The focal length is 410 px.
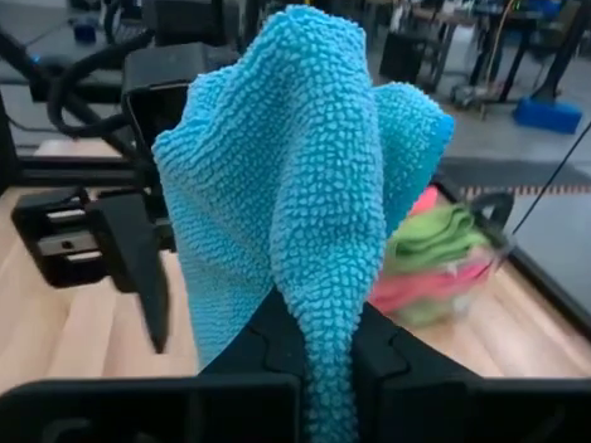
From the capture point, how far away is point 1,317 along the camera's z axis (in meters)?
0.401

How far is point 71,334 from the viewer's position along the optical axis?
1.301ft

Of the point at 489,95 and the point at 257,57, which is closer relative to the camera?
the point at 257,57

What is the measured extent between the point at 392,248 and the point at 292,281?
1.139ft

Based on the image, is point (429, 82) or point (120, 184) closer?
point (120, 184)

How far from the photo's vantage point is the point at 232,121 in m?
0.098

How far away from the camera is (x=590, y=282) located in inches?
88.29

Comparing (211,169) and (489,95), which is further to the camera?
(489,95)

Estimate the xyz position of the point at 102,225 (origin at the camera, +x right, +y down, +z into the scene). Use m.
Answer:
(-0.095, 0.002, 0.197)

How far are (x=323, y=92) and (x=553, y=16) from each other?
5.659 meters

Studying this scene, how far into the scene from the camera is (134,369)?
14.73 inches

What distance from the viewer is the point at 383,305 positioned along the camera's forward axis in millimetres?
435

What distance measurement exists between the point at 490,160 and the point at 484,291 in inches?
131.37

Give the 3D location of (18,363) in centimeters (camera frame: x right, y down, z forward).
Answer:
(-25.4, 13.0, 36.1)

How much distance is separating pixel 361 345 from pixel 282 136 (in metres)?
0.051

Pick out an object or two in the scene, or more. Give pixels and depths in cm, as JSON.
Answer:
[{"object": "blue towel", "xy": [320, 324], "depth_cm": 7.8}]

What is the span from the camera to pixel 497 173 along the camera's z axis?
10.849 ft

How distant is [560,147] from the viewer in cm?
400.7
